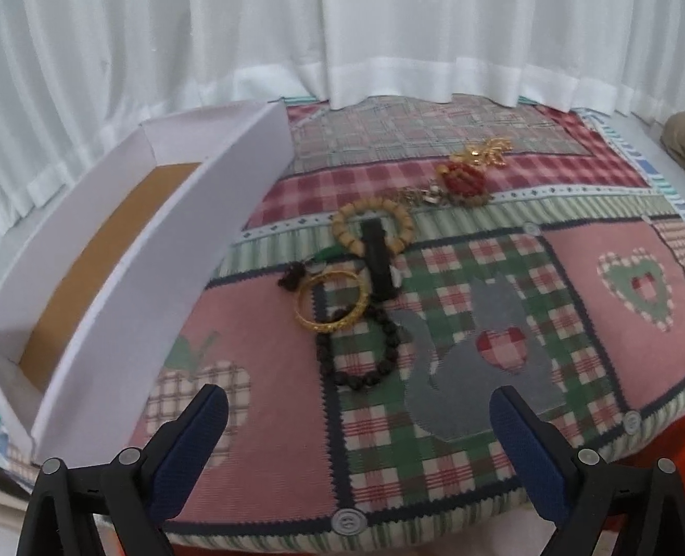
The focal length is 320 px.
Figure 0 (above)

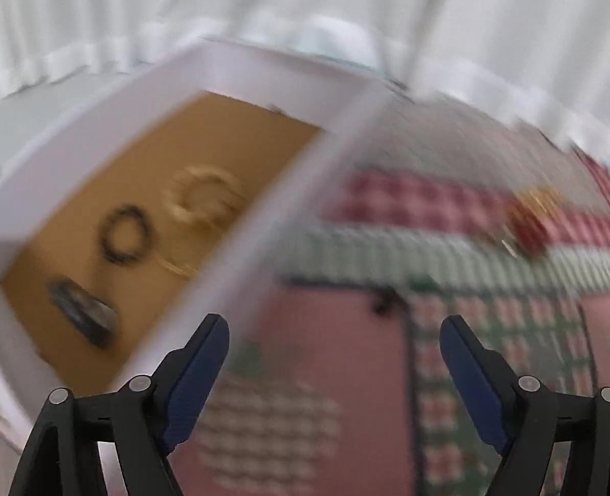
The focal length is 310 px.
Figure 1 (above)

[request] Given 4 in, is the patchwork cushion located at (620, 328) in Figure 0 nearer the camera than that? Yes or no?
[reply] No
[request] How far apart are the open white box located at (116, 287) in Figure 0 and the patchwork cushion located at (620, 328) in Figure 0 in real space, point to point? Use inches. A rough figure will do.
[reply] 17 in
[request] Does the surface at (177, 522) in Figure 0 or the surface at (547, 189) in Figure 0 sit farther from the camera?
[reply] The surface at (547, 189) in Figure 0
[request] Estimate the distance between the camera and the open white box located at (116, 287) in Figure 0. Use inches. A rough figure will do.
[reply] 8 in
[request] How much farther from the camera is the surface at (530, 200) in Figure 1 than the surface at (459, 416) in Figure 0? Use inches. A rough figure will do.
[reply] 7 in
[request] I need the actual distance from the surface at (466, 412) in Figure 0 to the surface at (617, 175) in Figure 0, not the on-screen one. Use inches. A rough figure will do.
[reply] 20 in
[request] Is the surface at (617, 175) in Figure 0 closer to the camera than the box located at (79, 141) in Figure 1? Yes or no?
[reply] No
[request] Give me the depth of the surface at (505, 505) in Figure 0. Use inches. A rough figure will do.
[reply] 6 in
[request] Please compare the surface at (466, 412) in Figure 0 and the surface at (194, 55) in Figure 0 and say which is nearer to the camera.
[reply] The surface at (466, 412) in Figure 0
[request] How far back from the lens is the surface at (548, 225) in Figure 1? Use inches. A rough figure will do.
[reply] 14 in
